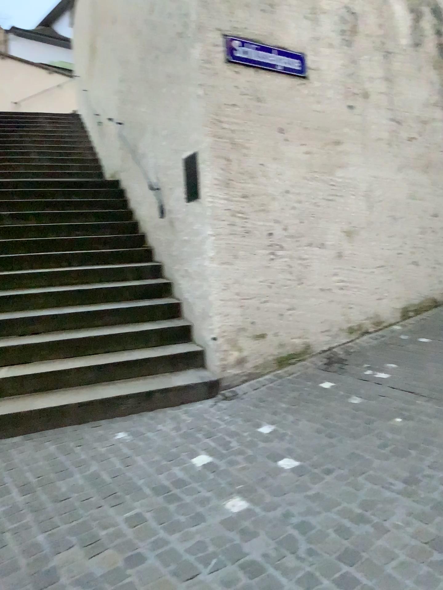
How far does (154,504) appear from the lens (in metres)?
2.37

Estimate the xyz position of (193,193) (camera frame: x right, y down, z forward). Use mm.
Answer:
(-229, -816, 4191)

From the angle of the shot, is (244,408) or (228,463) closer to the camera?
(228,463)

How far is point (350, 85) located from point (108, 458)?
3975 millimetres

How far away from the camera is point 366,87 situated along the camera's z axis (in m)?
4.82

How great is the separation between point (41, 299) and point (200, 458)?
2543 mm

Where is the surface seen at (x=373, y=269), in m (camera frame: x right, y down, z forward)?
(1.54, -0.19, 4.90)

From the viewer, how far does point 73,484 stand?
102 inches

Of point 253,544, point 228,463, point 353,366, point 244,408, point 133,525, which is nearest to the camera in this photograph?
point 253,544

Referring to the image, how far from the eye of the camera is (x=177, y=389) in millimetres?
3742

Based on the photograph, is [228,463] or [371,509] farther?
[228,463]

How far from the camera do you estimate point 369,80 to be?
4844 mm

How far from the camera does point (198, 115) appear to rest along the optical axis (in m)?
3.96

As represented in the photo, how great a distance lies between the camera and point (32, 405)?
11.1 feet

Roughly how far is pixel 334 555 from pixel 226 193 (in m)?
2.65

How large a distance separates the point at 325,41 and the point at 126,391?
3.60 metres

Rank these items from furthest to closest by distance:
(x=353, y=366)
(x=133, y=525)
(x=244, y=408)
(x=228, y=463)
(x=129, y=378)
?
(x=353, y=366), (x=129, y=378), (x=244, y=408), (x=228, y=463), (x=133, y=525)

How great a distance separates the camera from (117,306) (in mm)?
4590

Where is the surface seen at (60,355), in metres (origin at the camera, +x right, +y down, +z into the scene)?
(-1.28, 0.53, 3.90)

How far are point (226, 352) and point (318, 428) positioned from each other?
1.02m

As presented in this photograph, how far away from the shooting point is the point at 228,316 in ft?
12.6

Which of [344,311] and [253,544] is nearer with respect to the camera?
[253,544]

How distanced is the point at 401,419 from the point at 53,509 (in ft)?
6.92
